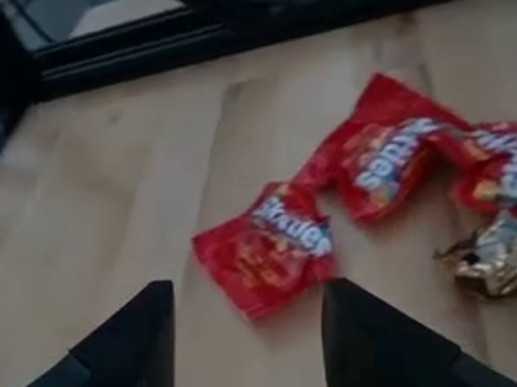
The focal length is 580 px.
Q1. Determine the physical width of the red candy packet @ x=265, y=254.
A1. 0.063 metres.

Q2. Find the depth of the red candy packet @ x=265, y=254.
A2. 0.282 metres.

